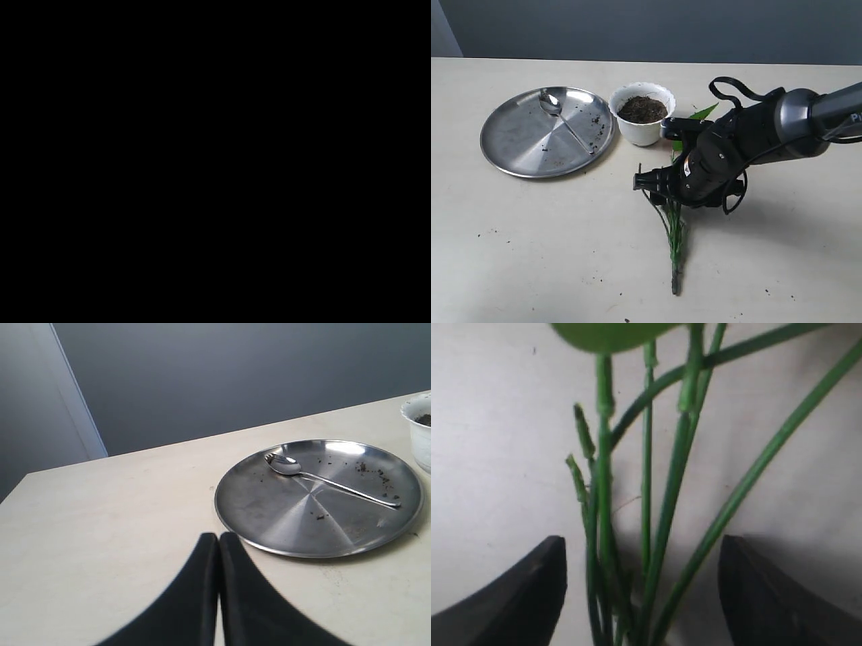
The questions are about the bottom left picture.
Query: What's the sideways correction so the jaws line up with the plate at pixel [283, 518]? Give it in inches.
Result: Should be 3.5 inches to the right.
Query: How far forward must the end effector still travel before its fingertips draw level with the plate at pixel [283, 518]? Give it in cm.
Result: About 28.2 centimetres, forward only.
